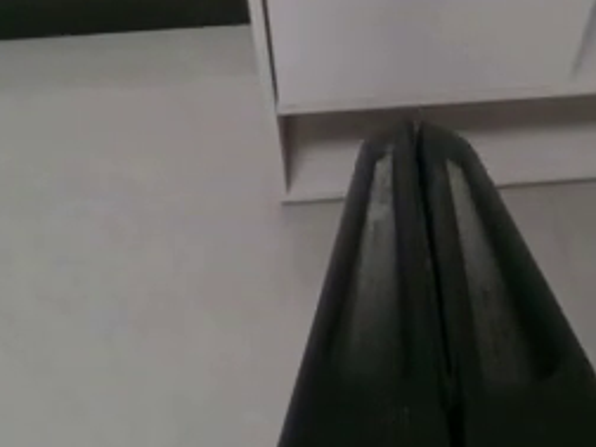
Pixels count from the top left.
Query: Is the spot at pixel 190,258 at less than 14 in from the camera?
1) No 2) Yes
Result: 1
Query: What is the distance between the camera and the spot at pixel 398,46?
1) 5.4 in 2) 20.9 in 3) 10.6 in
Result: 2
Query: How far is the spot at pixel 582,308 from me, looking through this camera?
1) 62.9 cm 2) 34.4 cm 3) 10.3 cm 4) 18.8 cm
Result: 1
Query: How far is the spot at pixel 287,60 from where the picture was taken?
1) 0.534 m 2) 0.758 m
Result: 1
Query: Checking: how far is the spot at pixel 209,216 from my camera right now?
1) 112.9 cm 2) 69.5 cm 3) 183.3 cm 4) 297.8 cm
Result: 2
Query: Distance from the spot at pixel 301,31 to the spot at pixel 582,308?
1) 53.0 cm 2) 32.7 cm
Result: 2
